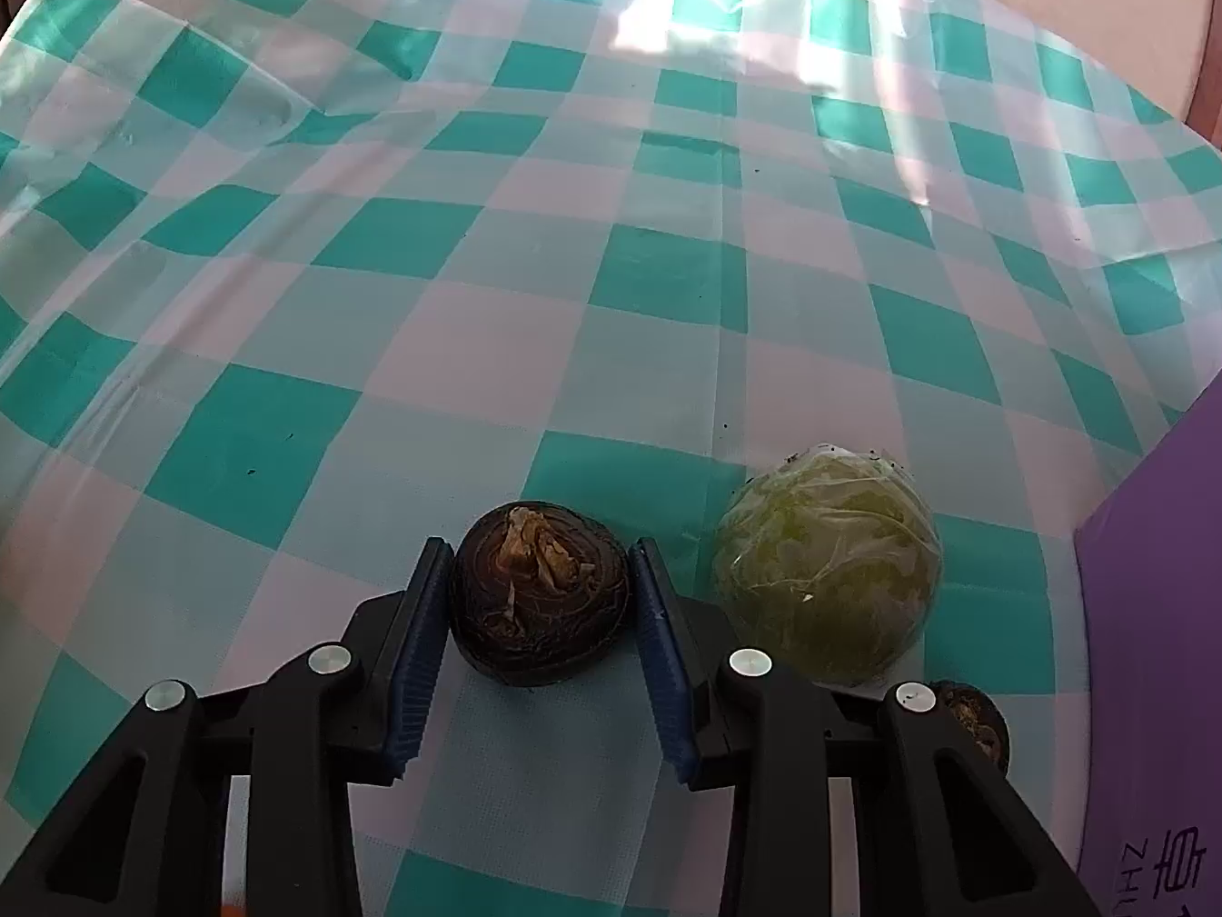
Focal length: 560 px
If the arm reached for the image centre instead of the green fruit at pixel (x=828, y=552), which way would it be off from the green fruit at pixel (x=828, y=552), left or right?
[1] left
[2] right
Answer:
[1]
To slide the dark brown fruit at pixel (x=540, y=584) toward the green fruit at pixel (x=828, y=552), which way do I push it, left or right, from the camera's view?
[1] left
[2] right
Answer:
[2]
